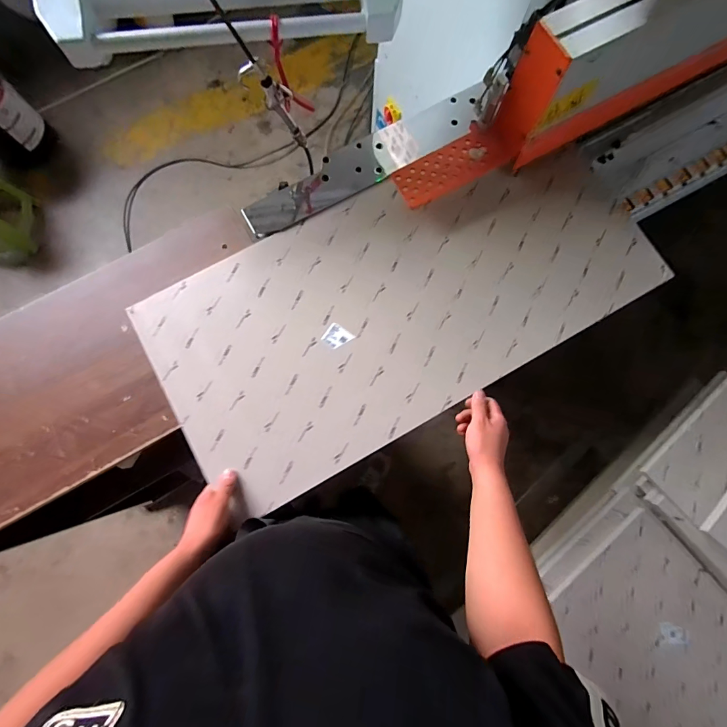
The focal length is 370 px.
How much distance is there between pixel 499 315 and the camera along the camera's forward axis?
69.2 cm

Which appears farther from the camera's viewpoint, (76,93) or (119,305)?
(76,93)

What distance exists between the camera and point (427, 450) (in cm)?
169.5

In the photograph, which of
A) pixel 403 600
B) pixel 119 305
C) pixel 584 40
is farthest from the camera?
pixel 119 305

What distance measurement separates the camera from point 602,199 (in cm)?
74.9

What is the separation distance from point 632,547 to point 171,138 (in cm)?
231.9

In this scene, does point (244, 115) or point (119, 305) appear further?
point (244, 115)

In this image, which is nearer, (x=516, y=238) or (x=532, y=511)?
(x=516, y=238)

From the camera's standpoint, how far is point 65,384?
69.5 cm

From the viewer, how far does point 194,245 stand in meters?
0.730

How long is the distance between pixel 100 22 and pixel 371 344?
603mm

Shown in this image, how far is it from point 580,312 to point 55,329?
998 millimetres

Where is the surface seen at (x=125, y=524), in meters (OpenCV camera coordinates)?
(-0.943, 0.638, 1.467)

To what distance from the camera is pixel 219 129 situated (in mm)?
1801

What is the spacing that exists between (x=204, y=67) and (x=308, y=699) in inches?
96.04

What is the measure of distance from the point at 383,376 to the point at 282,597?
0.414 meters

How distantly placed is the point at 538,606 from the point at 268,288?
0.628 metres

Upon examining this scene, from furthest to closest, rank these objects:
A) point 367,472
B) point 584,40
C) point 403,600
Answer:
point 367,472
point 584,40
point 403,600

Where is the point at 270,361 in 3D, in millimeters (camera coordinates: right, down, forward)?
(-168, -4, 669)

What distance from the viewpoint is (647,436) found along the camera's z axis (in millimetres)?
944

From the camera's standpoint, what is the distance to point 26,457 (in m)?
0.659

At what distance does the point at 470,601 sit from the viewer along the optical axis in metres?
0.466

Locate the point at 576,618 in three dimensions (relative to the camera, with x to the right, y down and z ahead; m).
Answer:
(0.450, 0.538, 0.781)
